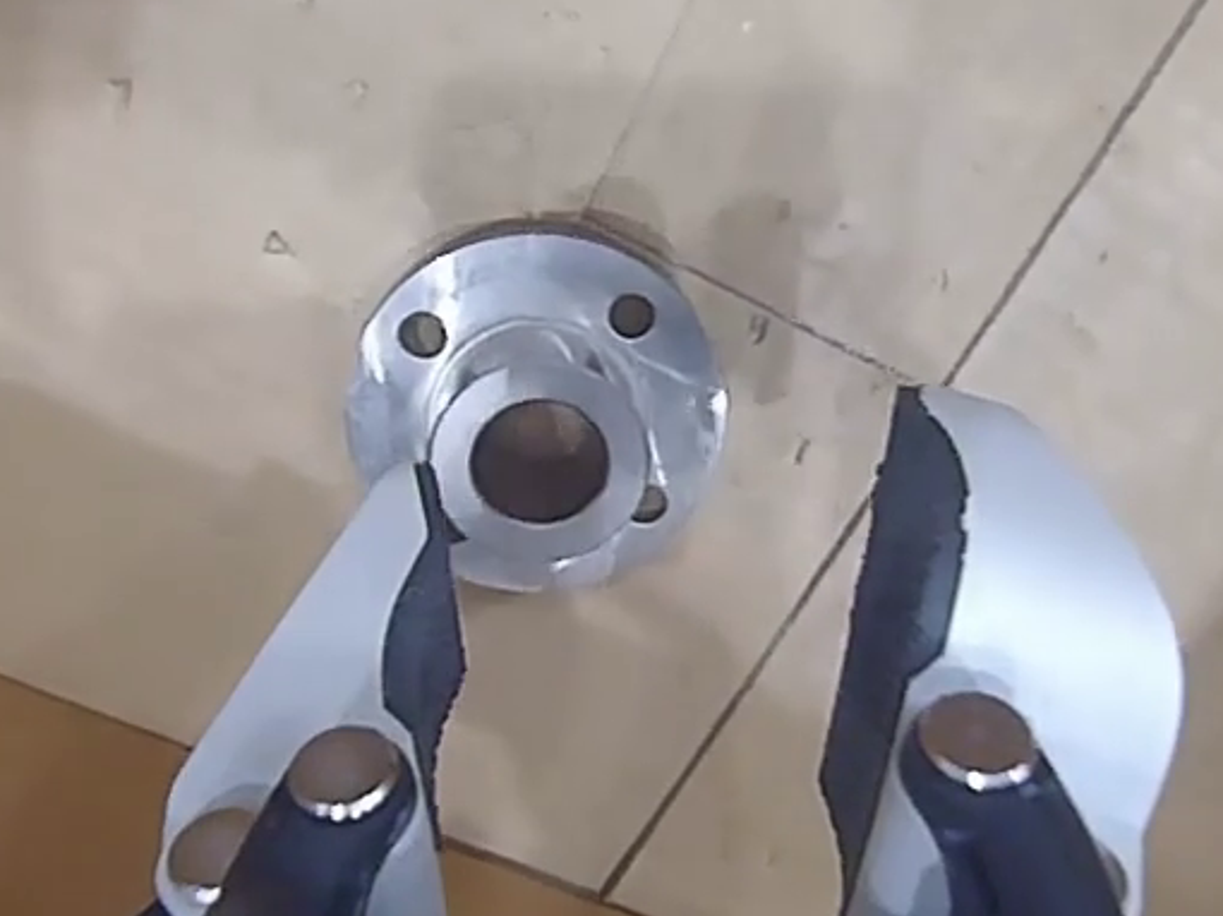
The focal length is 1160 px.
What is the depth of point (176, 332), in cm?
16.9
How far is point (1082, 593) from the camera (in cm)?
10.0
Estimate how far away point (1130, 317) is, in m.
0.174
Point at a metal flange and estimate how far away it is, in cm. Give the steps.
Location: (543, 440)
Opposite edges: (414, 272), (675, 533)
Size in pixels = sqrt((675 - 414)^2 + (533 - 272)^2) = 369 px
Real size: about 5.3 cm
Depth = focal length * real size / size in pixels = 1160 * 5.3 / 369 = 16.7 cm
